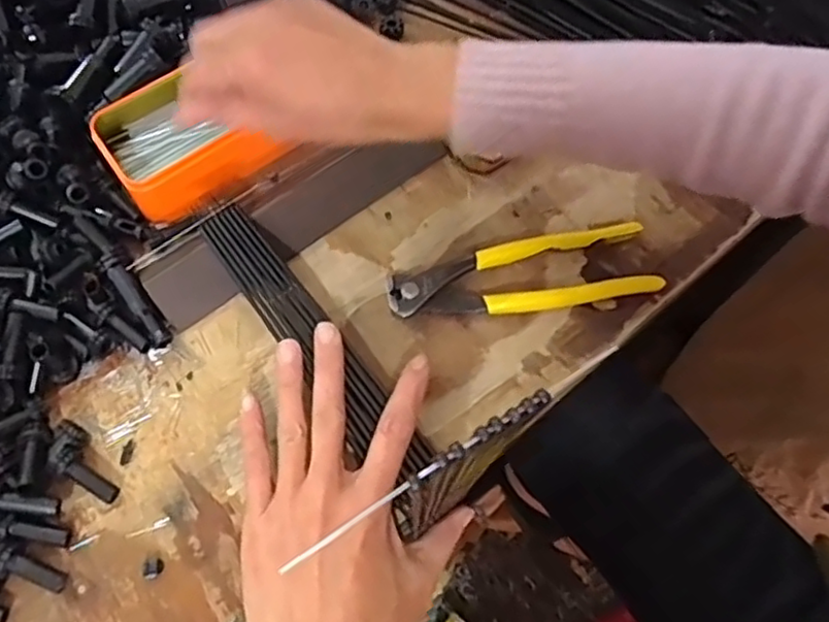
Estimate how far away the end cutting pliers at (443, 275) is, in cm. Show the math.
Edges: (390, 276), (636, 236)
Actual size across the view: about 15.6 cm
Apparent size = sqrt((636 - 390)^2 + (276 - 236)^2) = 249 px
Focal length: about 670 px
Distance = focal length * actual size / apparent size = 670 * 15.6 / 249 = 42.0 cm
